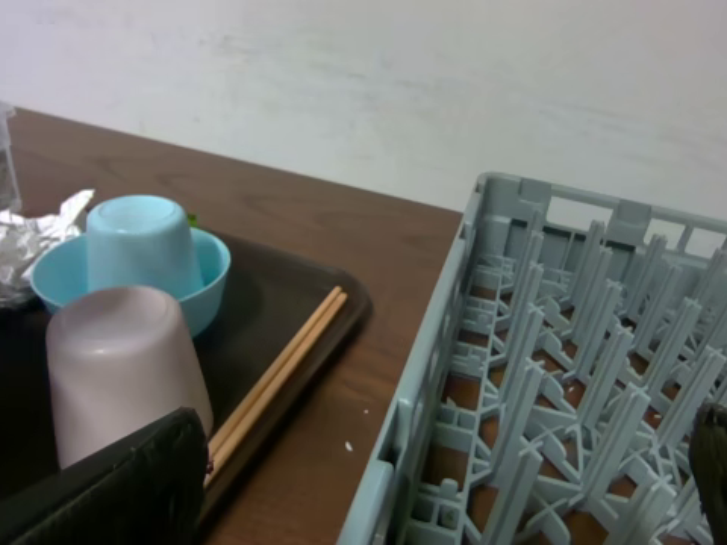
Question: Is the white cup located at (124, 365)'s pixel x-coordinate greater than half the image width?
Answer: no

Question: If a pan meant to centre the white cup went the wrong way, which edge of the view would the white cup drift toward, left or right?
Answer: left

